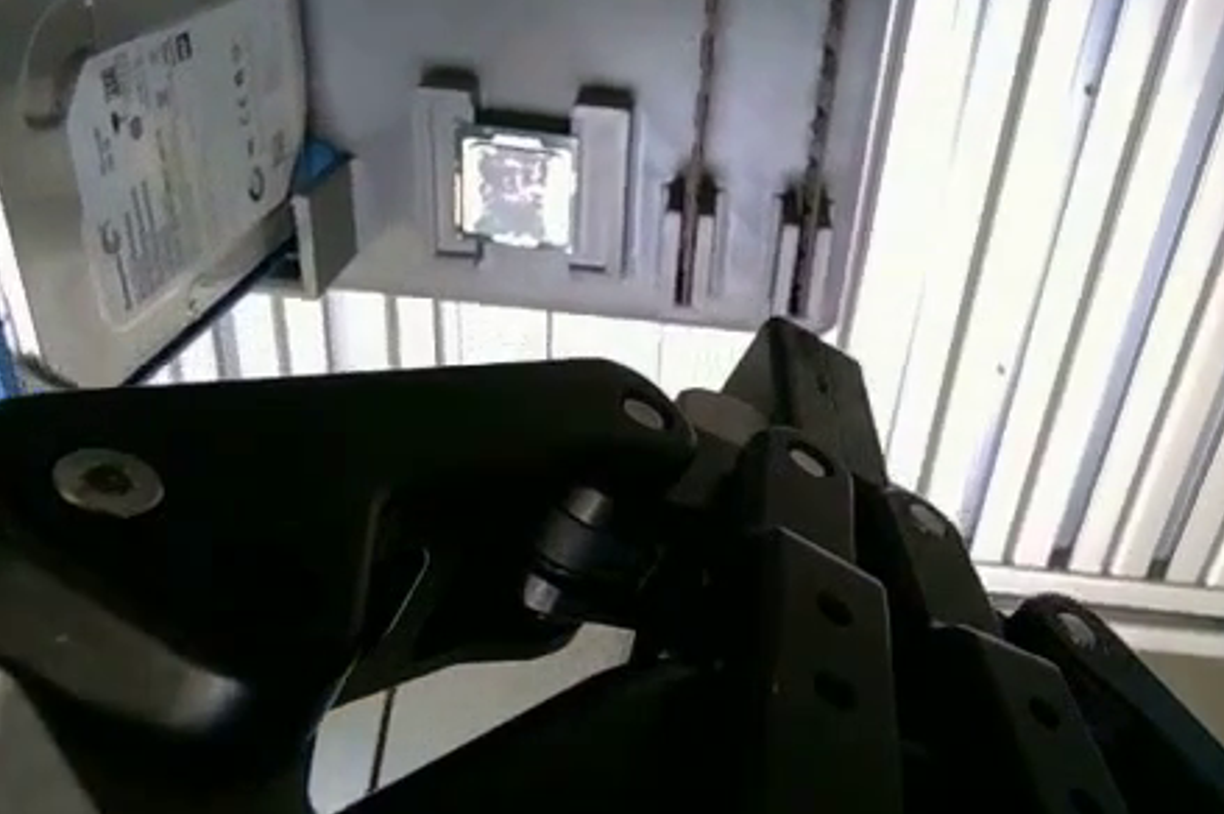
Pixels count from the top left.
Width across the square silver processor at (514, 179), please. Measure in mm. Digits only. Answer: 36
What's the depth of the square silver processor at (514, 179) in this frame in mm? Digits only. Answer: 335
